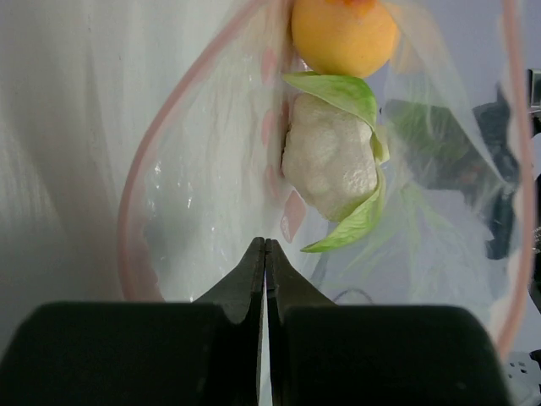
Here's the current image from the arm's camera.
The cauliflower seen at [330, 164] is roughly 7.9 centimeters across.
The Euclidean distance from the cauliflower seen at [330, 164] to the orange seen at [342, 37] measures 8.9 centimeters.
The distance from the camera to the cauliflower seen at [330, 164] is 25.0 centimeters.
